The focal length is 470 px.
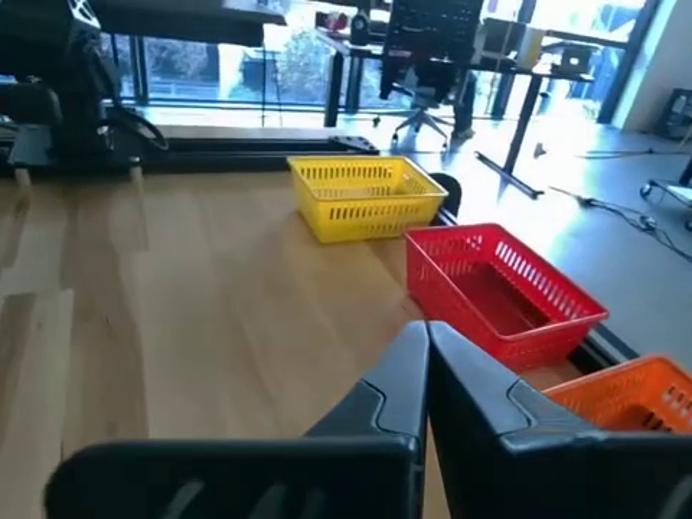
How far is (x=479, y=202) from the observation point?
9.211 ft

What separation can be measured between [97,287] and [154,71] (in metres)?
3.43

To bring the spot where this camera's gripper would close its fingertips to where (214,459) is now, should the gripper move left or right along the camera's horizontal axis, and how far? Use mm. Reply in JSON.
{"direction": "left", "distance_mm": 30}

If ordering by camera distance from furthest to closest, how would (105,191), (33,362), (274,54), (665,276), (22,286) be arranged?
1. (274,54)
2. (665,276)
3. (105,191)
4. (22,286)
5. (33,362)

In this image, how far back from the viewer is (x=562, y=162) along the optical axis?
3.71 meters

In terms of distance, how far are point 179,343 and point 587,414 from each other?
0.29 metres

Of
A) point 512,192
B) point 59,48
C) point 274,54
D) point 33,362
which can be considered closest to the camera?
point 33,362

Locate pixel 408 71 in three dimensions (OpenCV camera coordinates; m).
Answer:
(0.321, -0.953, 2.341)

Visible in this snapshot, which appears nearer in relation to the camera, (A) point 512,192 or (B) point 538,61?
(B) point 538,61

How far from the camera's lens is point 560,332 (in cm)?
33.2

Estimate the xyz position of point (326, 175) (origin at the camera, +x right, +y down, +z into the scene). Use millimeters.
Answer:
(-22, -99, 553)

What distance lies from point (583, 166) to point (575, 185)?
0.52m

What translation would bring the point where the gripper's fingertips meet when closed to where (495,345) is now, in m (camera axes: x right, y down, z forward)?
(0.084, 0.041, 0.210)

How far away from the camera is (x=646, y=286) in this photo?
2194 millimetres

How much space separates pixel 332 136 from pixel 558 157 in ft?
11.85

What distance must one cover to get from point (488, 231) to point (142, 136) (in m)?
0.43

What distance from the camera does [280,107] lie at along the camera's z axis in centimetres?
356.8

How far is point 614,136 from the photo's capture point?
184.74 inches

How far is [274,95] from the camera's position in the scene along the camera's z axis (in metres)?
3.52

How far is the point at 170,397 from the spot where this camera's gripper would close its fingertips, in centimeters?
25.0

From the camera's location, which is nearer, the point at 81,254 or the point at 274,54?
the point at 81,254

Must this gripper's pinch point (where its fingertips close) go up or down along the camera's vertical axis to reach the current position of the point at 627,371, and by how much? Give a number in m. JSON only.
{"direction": "down", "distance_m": 0.056}

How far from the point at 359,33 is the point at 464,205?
3.676 feet

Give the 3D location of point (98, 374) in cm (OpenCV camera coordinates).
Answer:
(-16.0, 7.5, 31.7)

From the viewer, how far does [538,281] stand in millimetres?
410

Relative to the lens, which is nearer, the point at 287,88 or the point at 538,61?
the point at 538,61

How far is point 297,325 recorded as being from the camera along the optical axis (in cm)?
38.0
